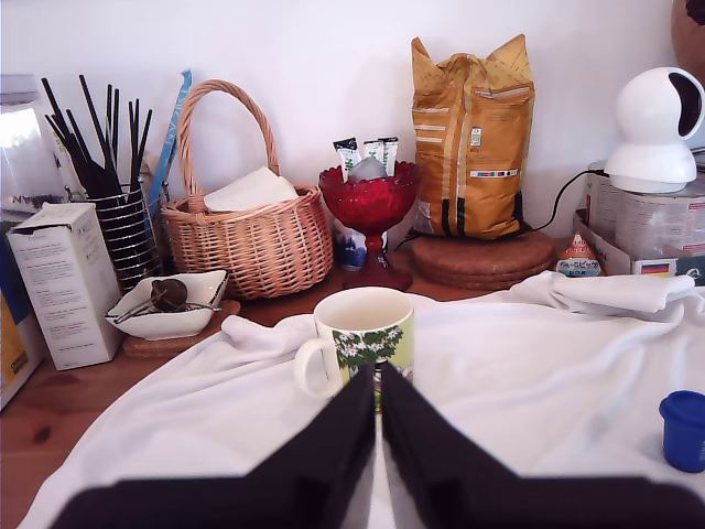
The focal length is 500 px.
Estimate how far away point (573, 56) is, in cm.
71.1
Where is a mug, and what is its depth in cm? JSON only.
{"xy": [358, 339], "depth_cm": 35.2}
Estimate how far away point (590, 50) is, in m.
0.706
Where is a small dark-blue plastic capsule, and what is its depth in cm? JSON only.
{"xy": [684, 430], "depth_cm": 31.6}
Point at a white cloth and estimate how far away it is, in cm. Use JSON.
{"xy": [529, 364], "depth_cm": 46.1}
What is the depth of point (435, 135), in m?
0.696
